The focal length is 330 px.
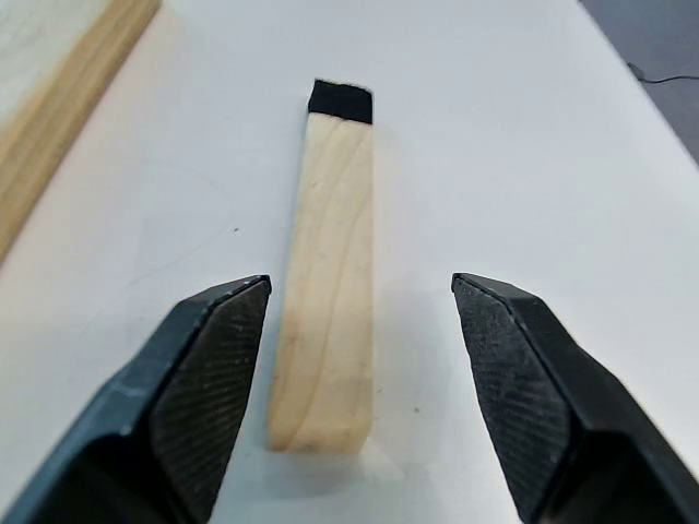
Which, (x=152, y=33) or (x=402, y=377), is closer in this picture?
(x=402, y=377)

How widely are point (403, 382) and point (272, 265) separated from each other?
58 mm

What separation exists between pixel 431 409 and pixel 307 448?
0.130 ft

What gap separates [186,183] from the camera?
0.121 m

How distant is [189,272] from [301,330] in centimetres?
4.4

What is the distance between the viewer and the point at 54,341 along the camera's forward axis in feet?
0.306

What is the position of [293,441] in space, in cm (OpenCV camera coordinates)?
(-1.7, 4.4, 8.4)

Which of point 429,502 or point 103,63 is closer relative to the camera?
point 429,502

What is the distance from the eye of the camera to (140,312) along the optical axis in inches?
3.96

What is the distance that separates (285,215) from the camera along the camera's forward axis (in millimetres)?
123

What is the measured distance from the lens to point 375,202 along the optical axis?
132mm

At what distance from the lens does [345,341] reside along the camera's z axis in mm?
96

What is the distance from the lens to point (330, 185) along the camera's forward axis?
119mm

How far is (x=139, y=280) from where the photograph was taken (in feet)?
0.343

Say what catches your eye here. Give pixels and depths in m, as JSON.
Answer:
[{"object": "short crossbar", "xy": [328, 273], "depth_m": 0.104}]

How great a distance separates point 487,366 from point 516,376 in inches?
0.48

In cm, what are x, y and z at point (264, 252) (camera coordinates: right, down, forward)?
(-3.3, -0.6, 11.5)
